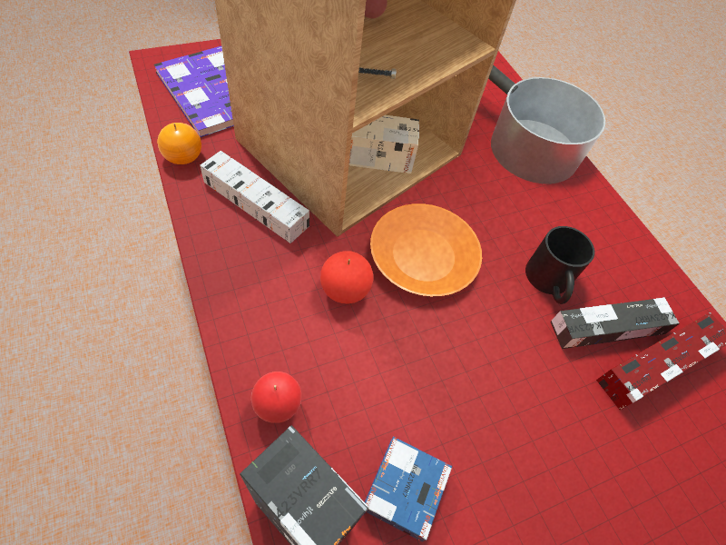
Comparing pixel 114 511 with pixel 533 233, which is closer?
pixel 533 233

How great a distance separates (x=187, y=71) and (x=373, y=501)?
80.3 centimetres

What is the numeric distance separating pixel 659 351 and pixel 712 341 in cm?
8.7

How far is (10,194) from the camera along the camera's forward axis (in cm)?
153.9

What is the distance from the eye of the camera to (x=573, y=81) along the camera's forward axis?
2147mm

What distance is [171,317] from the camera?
137.2cm

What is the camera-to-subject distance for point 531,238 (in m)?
0.811

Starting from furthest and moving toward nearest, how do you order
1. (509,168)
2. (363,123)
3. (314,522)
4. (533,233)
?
(509,168), (533,233), (363,123), (314,522)

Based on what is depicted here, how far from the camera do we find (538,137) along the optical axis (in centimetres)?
80.5

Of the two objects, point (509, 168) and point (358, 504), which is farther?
point (509, 168)

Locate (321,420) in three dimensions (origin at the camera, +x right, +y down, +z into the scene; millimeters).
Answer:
(-51, 183, 620)

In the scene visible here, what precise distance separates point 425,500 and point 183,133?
2.061 ft

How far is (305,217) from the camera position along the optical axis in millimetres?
748

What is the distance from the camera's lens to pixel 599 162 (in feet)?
6.189

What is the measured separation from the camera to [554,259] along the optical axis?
0.697 m

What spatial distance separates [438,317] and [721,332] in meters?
0.394

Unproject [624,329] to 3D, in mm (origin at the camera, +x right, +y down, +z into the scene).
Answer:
(364, 79, 694)

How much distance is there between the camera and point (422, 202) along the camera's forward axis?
83.0cm

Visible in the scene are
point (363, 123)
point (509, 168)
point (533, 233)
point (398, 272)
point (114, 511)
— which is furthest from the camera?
point (114, 511)

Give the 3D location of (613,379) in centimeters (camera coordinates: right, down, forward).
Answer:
(32.9, 14.0, 65.6)

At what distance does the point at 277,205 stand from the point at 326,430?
1.087ft

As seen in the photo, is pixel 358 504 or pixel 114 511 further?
pixel 114 511

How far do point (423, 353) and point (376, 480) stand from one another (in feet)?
0.603
